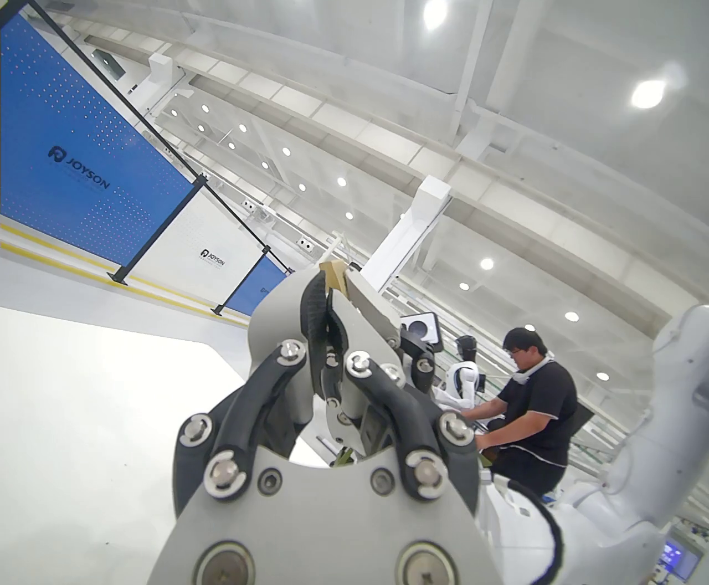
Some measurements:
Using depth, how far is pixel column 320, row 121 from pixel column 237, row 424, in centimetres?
Looks like 661.7 centimetres.
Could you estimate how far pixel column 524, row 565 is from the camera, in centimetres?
Maybe 21.6 centimetres.
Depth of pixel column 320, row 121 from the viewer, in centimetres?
Maybe 552.1 centimetres.
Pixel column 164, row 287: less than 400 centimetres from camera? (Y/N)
Y.
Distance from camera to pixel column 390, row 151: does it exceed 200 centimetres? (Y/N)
Y.
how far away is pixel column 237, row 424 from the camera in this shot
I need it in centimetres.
About 7.6 centimetres from the camera.
